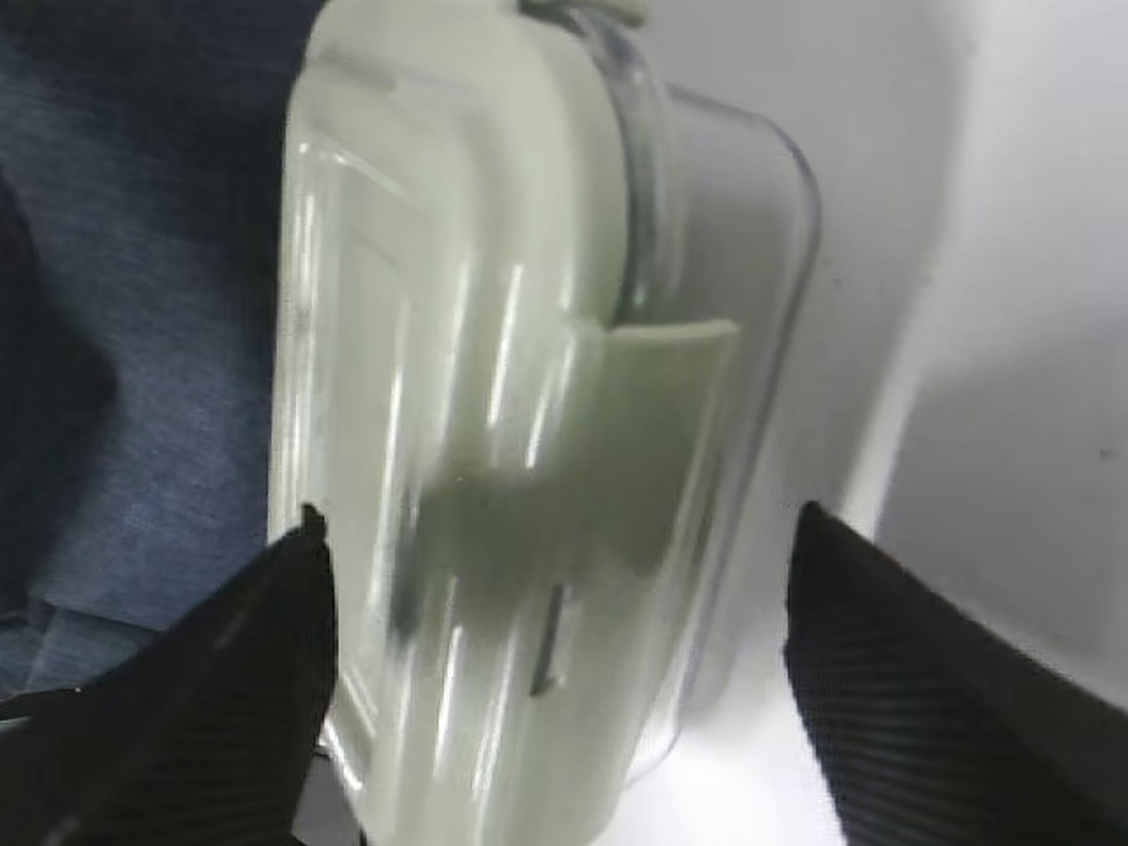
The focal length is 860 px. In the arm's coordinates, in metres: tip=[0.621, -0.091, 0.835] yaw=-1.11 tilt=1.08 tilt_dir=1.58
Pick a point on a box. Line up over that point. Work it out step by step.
Box: at (478, 353)
Spot straight below the gripper: (559, 572)
Error right in the picture ≈ 0.009 m (as if seen from straight overhead; perspective puts the point's pixel left of the landing spot)
Error up in the picture ≈ 0.030 m
Picture right, in the arm's axes = (cos(yaw), sin(yaw)) = (cos(-1.11), sin(-1.11)) = (0.445, -0.896)
Picture up, in the arm's axes = (-sin(yaw), cos(yaw)) = (0.896, 0.445)
Move = error right × picture right + error up × picture up = 0.009 × (0.445, -0.896) + 0.030 × (0.896, 0.445) = (0.031, 0.005) m
Goal = tip + move = (0.621, -0.091) + (0.031, 0.005) = (0.652, -0.086) m
Distance to move = √(0.031² + 0.005²) = 0.031 m
Lined up already (within 0.02 m)? 0.031 ≥ 0.02, so no
